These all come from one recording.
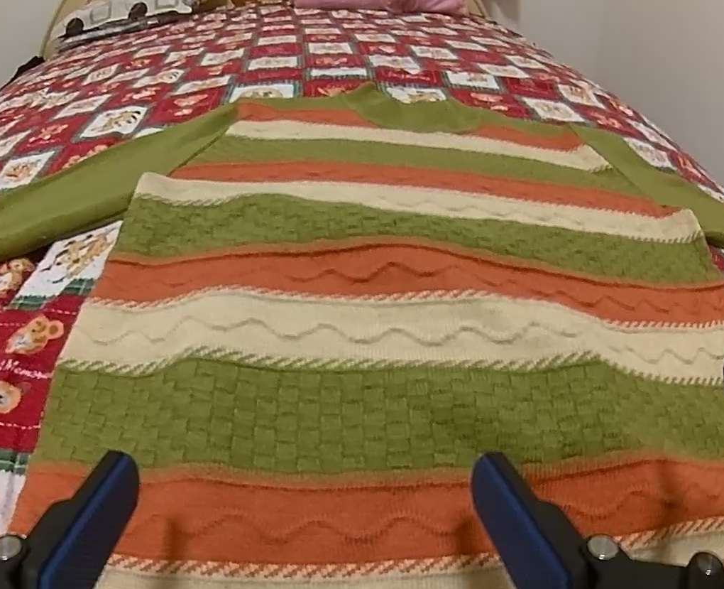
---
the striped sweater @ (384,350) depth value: 18cm
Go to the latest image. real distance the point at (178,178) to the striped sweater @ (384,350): 20cm
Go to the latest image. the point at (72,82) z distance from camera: 70cm
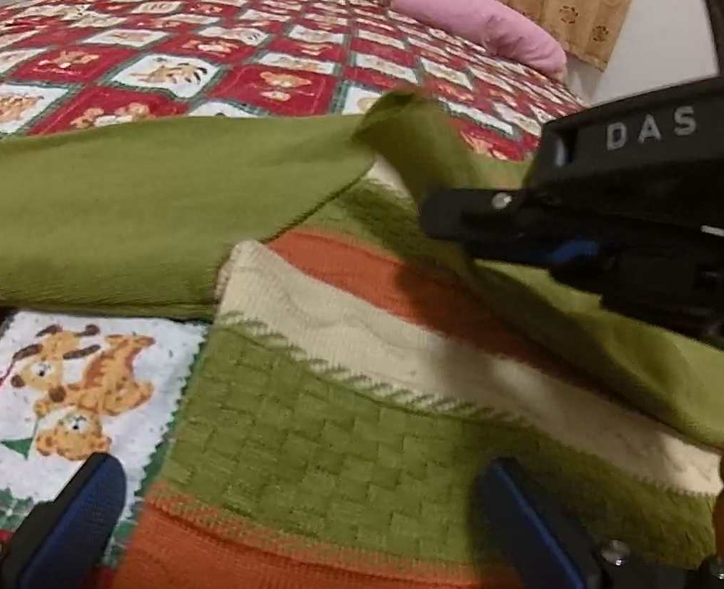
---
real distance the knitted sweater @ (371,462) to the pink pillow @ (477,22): 122cm
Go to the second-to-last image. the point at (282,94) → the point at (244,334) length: 38cm
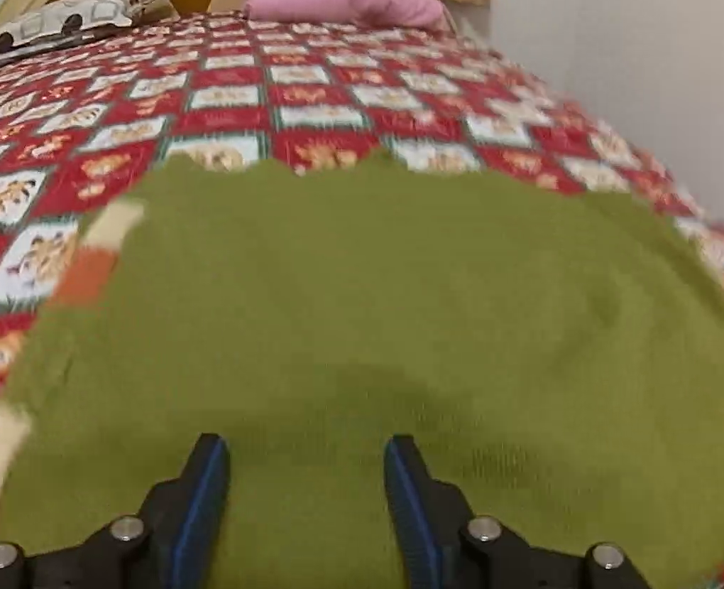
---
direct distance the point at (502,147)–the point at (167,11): 142cm
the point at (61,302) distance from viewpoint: 14cm
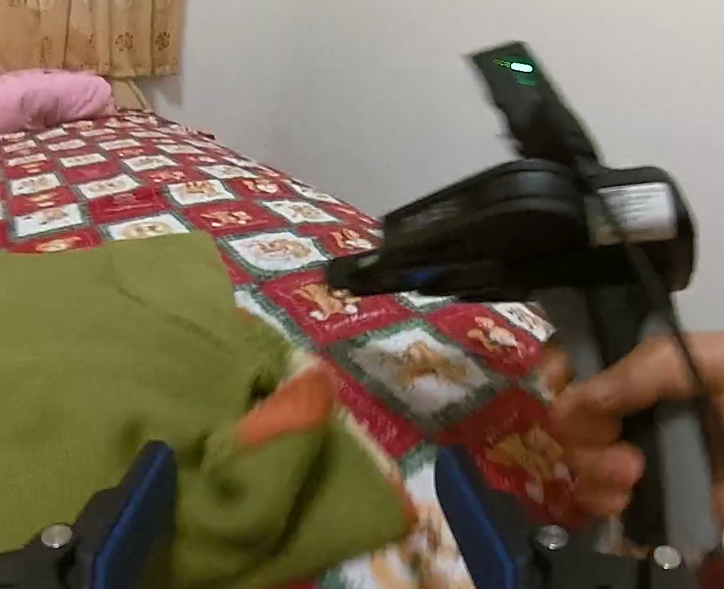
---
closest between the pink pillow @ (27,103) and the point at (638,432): the point at (638,432)
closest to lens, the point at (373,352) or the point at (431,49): the point at (373,352)
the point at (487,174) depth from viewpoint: 14cm
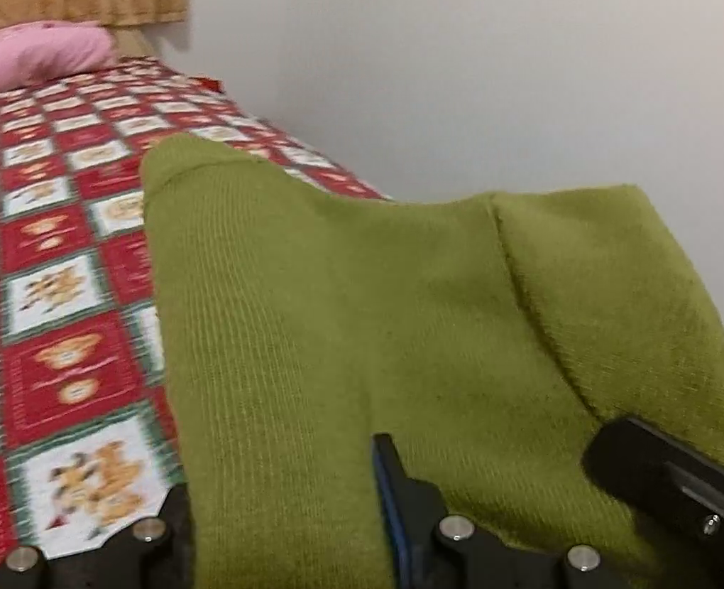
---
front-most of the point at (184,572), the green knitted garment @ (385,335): the point at (184,572)
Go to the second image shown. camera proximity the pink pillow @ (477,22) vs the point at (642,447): the point at (642,447)
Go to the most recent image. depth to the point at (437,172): 145cm
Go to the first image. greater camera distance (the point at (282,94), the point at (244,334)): the point at (282,94)
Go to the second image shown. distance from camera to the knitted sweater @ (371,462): 10cm
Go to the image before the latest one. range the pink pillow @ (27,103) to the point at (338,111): 112cm
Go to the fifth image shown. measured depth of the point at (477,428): 12cm
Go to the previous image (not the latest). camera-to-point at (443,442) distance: 22cm
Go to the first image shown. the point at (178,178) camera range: 28cm
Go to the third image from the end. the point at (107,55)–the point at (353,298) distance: 93cm
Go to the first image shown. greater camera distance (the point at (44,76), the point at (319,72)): the point at (44,76)
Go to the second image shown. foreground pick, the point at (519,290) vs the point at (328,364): the point at (328,364)
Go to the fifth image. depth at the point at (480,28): 112cm
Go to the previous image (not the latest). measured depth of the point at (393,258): 18cm
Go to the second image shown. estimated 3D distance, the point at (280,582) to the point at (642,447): 15cm
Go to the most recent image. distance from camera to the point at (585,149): 103cm
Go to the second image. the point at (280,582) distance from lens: 8cm
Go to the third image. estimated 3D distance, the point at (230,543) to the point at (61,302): 12cm
